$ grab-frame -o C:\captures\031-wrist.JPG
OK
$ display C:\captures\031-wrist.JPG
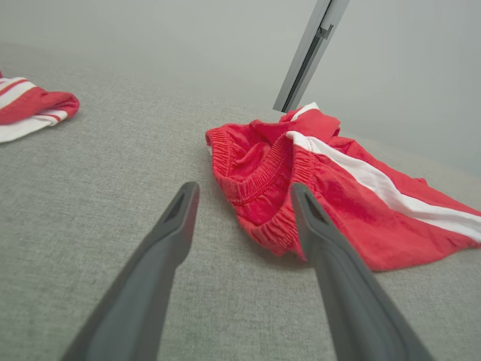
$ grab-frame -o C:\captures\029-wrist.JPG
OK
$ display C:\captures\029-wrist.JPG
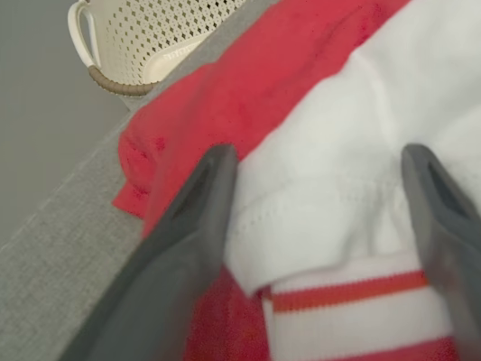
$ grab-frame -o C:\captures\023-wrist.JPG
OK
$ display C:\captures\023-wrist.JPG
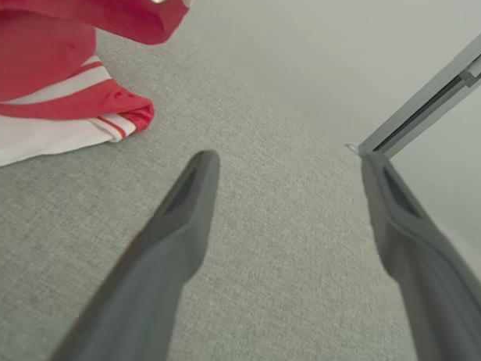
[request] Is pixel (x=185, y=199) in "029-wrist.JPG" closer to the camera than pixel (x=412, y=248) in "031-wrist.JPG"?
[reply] yep
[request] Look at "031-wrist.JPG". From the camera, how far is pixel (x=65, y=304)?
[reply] 12.9 centimetres
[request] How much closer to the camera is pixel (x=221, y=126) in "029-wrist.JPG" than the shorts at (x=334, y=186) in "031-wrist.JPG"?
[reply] 6.2 centimetres
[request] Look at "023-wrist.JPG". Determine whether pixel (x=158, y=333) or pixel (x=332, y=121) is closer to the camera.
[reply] pixel (x=158, y=333)
